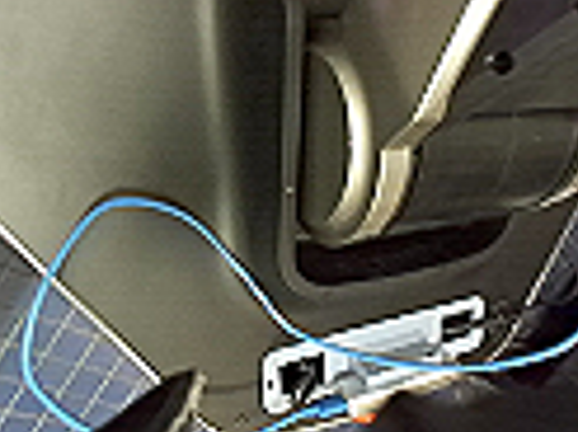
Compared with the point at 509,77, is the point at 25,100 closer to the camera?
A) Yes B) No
B) No
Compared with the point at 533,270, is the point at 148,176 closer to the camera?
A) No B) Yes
B) Yes
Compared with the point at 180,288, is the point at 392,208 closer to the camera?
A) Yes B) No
A) Yes
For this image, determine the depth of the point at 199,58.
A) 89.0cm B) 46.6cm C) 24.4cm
C) 24.4cm
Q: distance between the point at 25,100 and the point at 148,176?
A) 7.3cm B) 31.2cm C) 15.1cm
A) 7.3cm
